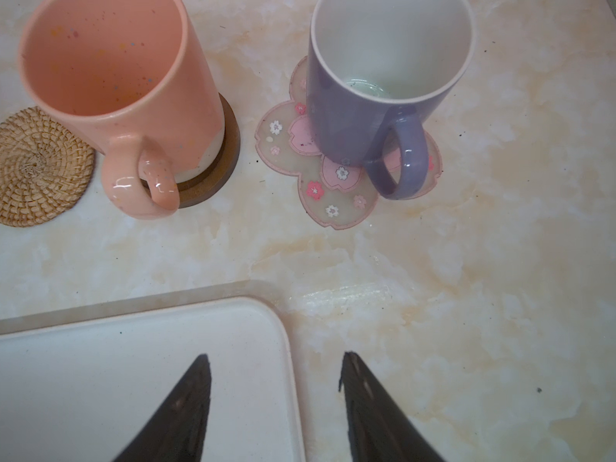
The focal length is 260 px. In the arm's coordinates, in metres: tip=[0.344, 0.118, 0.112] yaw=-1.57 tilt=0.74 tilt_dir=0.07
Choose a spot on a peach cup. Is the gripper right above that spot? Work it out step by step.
Peach cup: at (119, 79)
Spot straight below the gripper: (282, 339)
Error right in the picture ≈ -0.118 m
Error up in the picture ≈ 0.169 m
Picture right, in the arm's axes = (cos(yaw), sin(yaw)) = (cos(-1.57), sin(-1.57)) = (0.001, -1.000)
Picture up, in the arm's axes = (-sin(yaw), cos(yaw)) = (1.000, 0.001)
Move = error right * picture right + error up * picture up = -0.118 * (0.001, -1.000) + 0.169 * (1.000, 0.001) = (0.169, 0.118) m
New position = tip + move = (0.344, 0.118) + (0.169, 0.118) = (0.513, 0.236) m
Distance to move = sqrt(0.169^2 + 0.118^2) = 0.206 m
Lined up (within 0.02 m)? 0.206 >= 0.02, so no
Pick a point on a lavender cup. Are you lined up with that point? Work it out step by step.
Lavender cup: at (383, 99)
Spot straight below the gripper: (282, 339)
Error right in the picture ≈ 0.054 m
Error up in the picture ≈ 0.114 m
Picture right, in the arm's axes = (cos(yaw), sin(yaw)) = (cos(-1.57), sin(-1.57)) = (0.001, -1.000)
Picture up, in the arm's axes = (-sin(yaw), cos(yaw)) = (1.000, 0.001)
Move = error right * picture right + error up * picture up = 0.054 * (0.001, -1.000) + 0.114 * (1.000, 0.001) = (0.114, -0.054) m
New position = tip + move = (0.344, 0.118) + (0.114, -0.054) = (0.458, 0.064) m
Distance to move = sqrt(0.114^2 + (-0.054)^2) = 0.126 m
Lined up (within 0.02 m)? 0.126 >= 0.02, so no
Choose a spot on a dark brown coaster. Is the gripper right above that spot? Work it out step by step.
Dark brown coaster: at (223, 167)
Spot straight below the gripper: (282, 339)
Error right in the picture ≈ -0.048 m
Error up in the picture ≈ 0.123 m
Picture right, in the arm's axes = (cos(yaw), sin(yaw)) = (cos(-1.57), sin(-1.57)) = (0.001, -1.000)
Picture up, in the arm's axes = (-sin(yaw), cos(yaw)) = (1.000, 0.001)
Move = error right * picture right + error up * picture up = -0.048 * (0.001, -1.000) + 0.123 * (1.000, 0.001) = (0.123, 0.048) m
New position = tip + move = (0.344, 0.118) + (0.123, 0.048) = (0.467, 0.166) m
Distance to move = sqrt(0.123^2 + 0.048^2) = 0.132 m
Lined up (within 0.02 m)? 0.132 >= 0.02, so no
